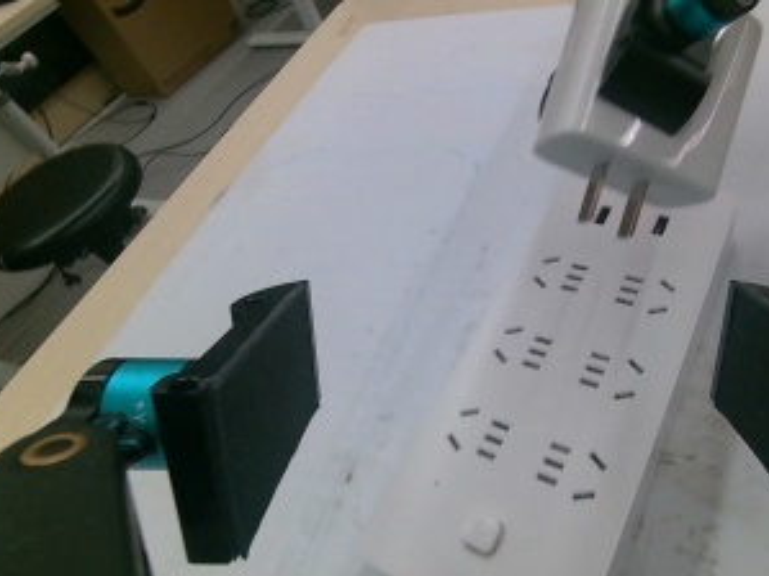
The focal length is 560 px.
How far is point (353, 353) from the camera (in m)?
0.298
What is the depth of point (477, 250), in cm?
32.1
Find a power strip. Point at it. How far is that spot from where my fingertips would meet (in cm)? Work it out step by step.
Where the fingertips would meet: at (513, 345), depth ≈ 11.4 cm
Power strip: at (564, 387), depth ≈ 22.2 cm
Ahead = object depth - fingertip depth = 22.2 - 11.4 = 10.8 cm
Right of the fingertips ≈ 3.0 cm
Down from the fingertips ≈ 2.4 cm
Straight-line distance = sqrt(ahead^2 + right^2 + down^2) = sqrt(10.8^2 + 3.0^2 + 2.4^2) = 11.5 cm
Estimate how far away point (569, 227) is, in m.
0.273
